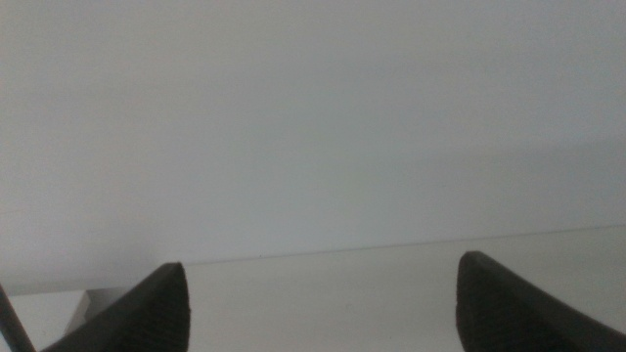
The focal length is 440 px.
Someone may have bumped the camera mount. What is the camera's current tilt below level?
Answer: 30 deg
